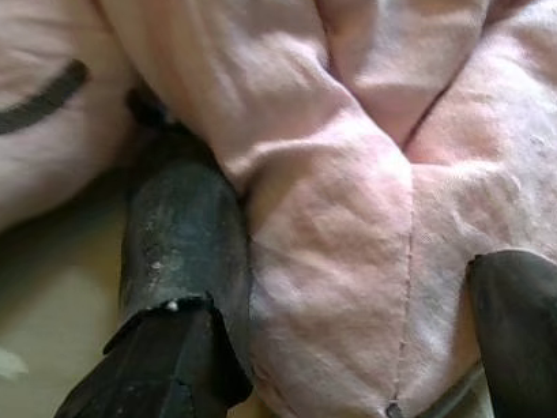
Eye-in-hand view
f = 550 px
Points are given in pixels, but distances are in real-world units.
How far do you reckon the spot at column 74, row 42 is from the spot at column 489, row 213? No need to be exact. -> ~3 inches
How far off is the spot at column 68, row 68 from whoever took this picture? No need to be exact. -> ~4 inches
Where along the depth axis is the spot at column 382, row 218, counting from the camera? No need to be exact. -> ~4 inches
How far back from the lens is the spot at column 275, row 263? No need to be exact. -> ~4 inches
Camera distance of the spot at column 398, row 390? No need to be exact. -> ~4 inches
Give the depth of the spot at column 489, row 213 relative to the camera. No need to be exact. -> ~4 inches
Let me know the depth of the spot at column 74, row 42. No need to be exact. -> ~4 inches
